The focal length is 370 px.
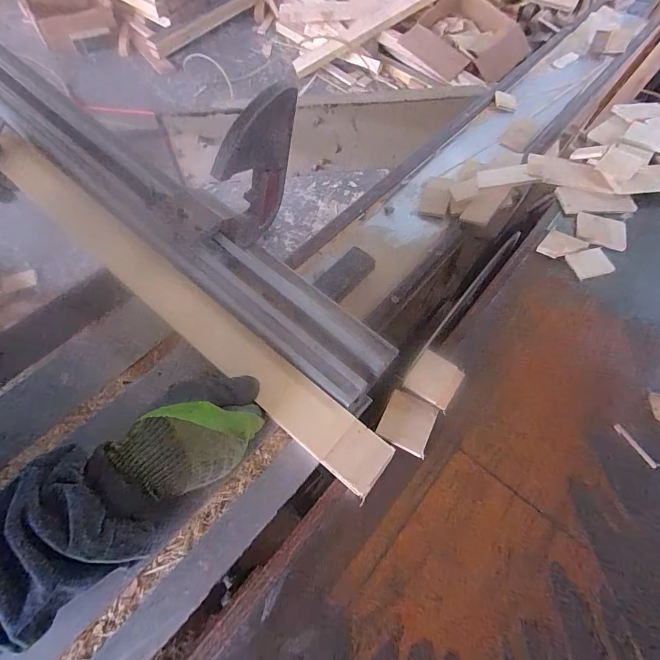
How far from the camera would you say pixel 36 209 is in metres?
0.57

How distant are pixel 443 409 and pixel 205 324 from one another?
0.868 ft

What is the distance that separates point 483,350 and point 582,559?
0.22 m

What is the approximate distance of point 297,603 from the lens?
1.050ft

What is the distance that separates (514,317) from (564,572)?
0.907ft

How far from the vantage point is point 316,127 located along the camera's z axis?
1244 millimetres

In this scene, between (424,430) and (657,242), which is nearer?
(424,430)

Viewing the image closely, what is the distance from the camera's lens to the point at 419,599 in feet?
1.07

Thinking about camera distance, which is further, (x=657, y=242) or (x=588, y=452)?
(x=657, y=242)

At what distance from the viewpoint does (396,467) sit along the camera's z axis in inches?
14.75

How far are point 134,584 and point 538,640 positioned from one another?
0.35 metres

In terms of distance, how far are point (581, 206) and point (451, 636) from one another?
1.913 ft

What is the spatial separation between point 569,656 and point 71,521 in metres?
0.41

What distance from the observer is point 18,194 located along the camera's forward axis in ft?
1.83

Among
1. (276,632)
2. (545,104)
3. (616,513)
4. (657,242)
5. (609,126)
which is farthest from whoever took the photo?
(545,104)

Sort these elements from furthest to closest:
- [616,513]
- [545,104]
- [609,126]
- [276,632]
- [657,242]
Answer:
1. [545,104]
2. [609,126]
3. [657,242]
4. [616,513]
5. [276,632]

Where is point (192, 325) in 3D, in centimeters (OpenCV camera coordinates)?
(-14.4, -0.5, 39.3)

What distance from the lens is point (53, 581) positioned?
0.800ft

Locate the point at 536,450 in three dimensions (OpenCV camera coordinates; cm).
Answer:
(21.7, 12.7, 39.3)

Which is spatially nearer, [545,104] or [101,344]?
[101,344]

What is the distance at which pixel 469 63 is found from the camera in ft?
7.56

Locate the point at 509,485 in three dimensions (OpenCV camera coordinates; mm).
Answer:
(179, 155, 373)

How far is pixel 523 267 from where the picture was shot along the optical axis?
51.4 centimetres
